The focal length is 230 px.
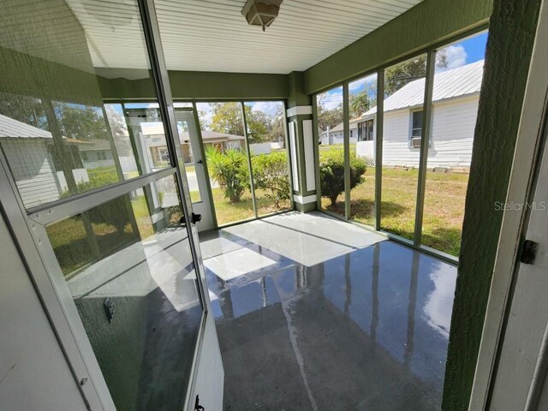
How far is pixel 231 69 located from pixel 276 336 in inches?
152

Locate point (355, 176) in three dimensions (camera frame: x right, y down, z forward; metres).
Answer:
(1.40, -0.49, 3.94)

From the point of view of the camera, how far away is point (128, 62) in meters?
1.02

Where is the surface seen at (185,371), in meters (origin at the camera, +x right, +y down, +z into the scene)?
(-0.38, 0.70, 0.98)

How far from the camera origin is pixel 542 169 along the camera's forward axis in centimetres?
49

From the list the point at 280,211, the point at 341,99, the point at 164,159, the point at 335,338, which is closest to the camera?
the point at 164,159

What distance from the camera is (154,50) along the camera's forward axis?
3.37 ft

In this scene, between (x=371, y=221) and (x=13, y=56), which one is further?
(x=371, y=221)

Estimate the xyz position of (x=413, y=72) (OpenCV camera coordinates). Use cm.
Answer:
(162, -154, 267)

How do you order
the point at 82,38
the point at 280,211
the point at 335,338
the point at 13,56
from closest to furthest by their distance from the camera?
the point at 13,56, the point at 82,38, the point at 335,338, the point at 280,211

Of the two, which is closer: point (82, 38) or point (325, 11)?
point (82, 38)

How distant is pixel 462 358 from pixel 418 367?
3.29 ft

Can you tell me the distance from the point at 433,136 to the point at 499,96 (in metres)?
2.46

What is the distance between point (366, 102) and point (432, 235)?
206cm

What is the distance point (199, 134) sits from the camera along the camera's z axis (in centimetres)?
402

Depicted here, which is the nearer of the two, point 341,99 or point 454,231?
point 454,231

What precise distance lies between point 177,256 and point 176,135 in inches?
24.5

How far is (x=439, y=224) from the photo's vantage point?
10.0 feet

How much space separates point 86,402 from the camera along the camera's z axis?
408 mm

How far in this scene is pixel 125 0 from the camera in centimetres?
98

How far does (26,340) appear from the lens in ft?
1.03

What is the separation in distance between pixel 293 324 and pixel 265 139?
11.5ft

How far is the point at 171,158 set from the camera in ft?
3.70
